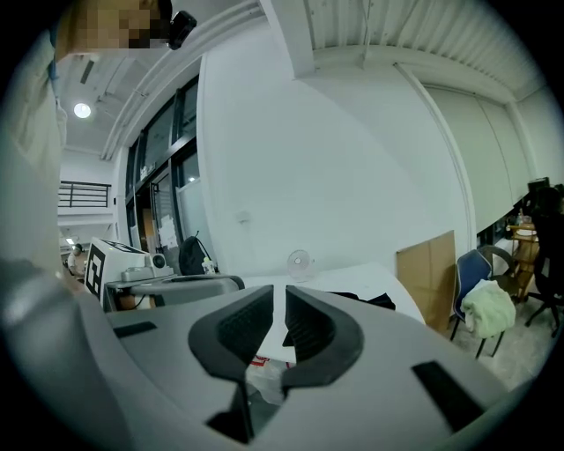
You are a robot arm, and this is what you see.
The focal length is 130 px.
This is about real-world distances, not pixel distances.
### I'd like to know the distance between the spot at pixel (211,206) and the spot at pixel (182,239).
roughly 1.075 m

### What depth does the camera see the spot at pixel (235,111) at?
roughly 1.050 m

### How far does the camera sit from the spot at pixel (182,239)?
roughly 1.709 m

